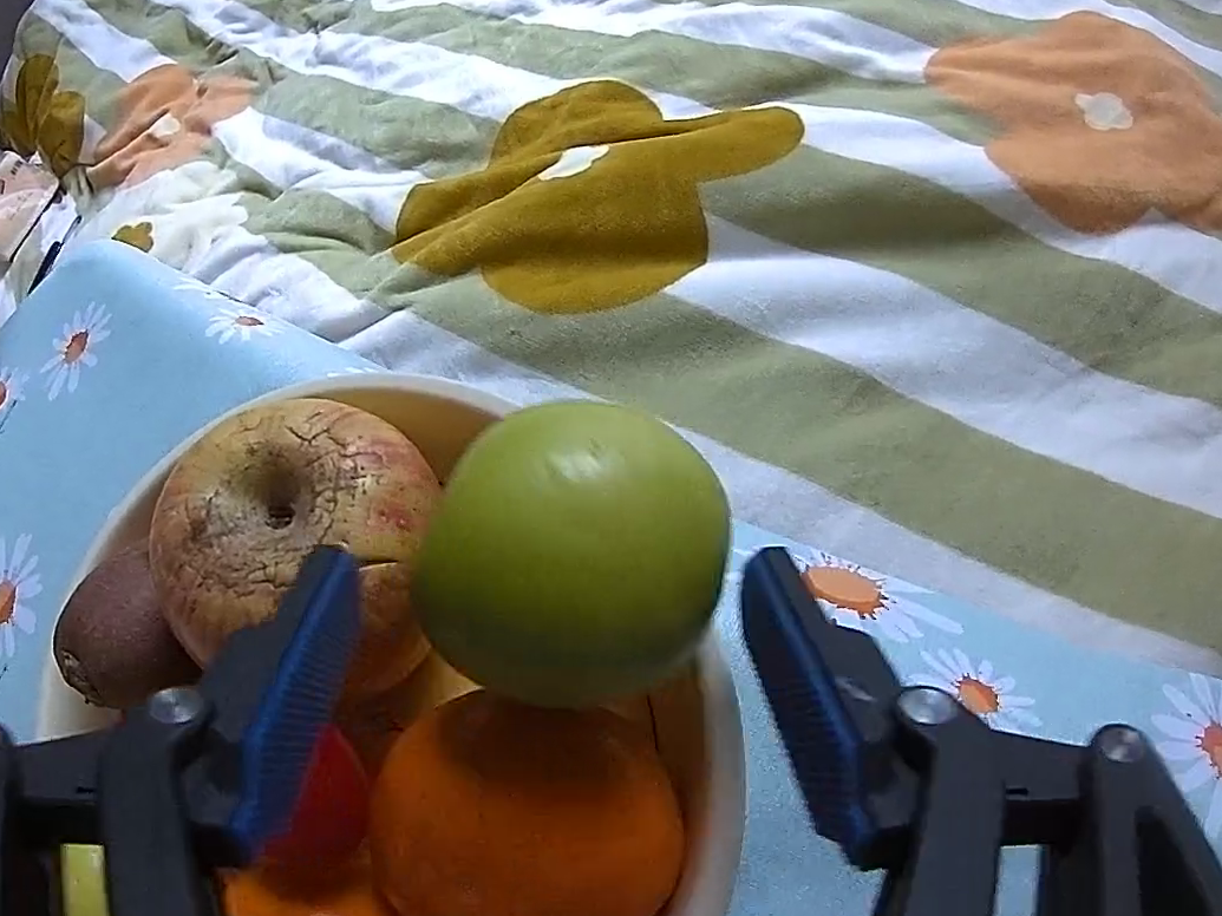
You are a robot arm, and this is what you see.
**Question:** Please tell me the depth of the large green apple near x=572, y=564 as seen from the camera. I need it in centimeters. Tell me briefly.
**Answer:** 10.3cm from the camera.

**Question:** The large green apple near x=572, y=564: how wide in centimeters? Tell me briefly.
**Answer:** Roughly 4.6cm.

